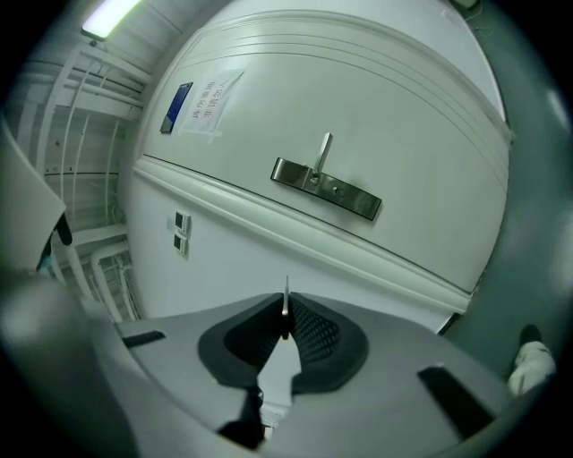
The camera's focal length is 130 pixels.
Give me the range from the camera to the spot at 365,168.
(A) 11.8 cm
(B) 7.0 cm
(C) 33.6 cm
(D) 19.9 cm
C
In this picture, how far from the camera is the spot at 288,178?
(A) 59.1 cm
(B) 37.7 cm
B
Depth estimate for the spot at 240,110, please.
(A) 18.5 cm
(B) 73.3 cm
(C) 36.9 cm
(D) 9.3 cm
C
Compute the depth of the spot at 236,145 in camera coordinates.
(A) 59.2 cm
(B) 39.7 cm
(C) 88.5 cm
B
